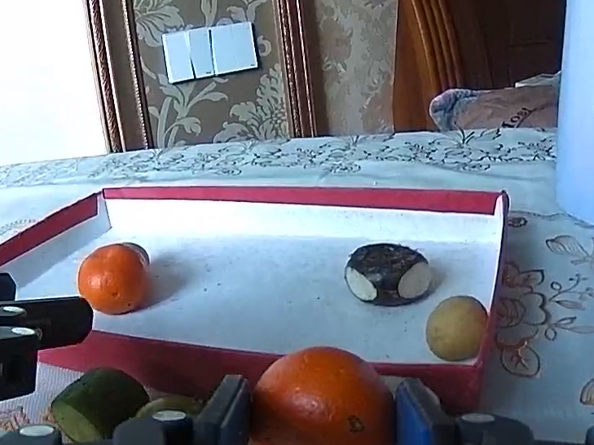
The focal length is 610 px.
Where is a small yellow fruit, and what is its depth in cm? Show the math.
Location: (459, 319)
Opposite edges: (425, 328), (486, 328)
Size in pixels = 486 − 425 = 61 px
Actual size ≈ 2.7 cm
Distance from the camera = focal length × actual size ÷ size in pixels = 610 × 2.7 ÷ 61 = 27.0 cm
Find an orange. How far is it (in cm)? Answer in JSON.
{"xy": [323, 411], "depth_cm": 12.6}
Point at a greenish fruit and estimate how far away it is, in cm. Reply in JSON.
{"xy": [102, 397], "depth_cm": 22.6}
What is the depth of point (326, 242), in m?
0.403
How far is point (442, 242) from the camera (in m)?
0.384
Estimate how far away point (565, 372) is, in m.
0.252
